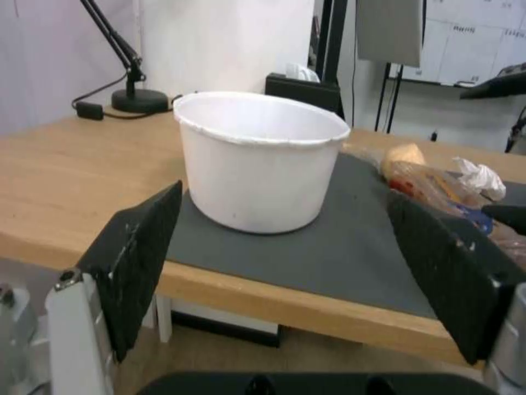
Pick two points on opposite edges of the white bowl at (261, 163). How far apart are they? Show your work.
Actual span ≈ 17.6 cm
Endpoints: (183, 149), (330, 177)
Apparent span = √((330 - 183)² + (177 - 149)²) = 150 px
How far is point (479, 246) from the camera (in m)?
0.082
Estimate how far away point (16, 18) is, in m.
0.790
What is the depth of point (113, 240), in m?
0.086
